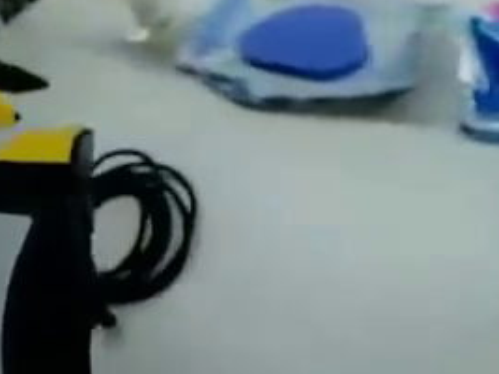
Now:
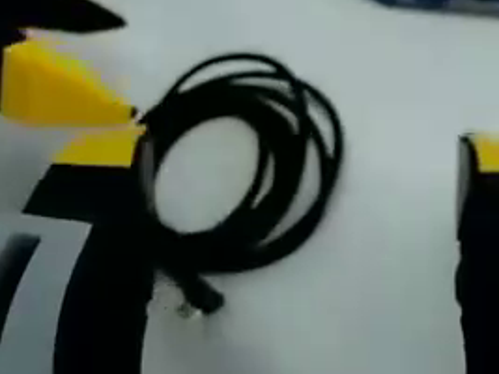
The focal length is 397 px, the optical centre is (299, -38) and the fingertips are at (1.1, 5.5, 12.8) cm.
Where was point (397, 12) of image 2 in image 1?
[253, 113]
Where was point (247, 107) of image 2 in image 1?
[135, 187]
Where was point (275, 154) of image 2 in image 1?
[152, 215]
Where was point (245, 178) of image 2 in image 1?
[133, 233]
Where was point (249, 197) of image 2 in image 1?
[137, 244]
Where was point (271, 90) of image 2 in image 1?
[152, 176]
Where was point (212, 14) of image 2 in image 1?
[116, 114]
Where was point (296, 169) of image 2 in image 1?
[167, 226]
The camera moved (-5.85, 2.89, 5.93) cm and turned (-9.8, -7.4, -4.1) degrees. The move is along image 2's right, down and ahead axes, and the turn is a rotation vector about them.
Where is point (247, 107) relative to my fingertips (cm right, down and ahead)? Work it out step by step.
In image 1: (135, 187)
Lens distortion: too large to triangulate
Estimated depth ~ 18.4 cm
Right of the camera ~ -2.5 cm
Down from the camera ~ 7.1 cm
From the fingertips = (right, down, depth) - fingertips = (-2.5, 7.1, 18.4) - (1.1, 5.5, 12.8) = (-3.6, 1.6, 5.6) cm
Between the fingers? no
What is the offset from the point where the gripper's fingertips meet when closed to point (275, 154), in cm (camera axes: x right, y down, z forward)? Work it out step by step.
In image 1: (152, 215)
Lens distortion: too large to triangulate
Estimated depth ~ 15.6 cm
Right of the camera ~ -1.0 cm
Down from the camera ~ 8.2 cm
From the fingertips = (right, down, depth) - fingertips = (-1.0, 8.2, 15.6) - (1.1, 5.5, 12.8) = (-2.1, 2.7, 2.8) cm
Between the fingers? no
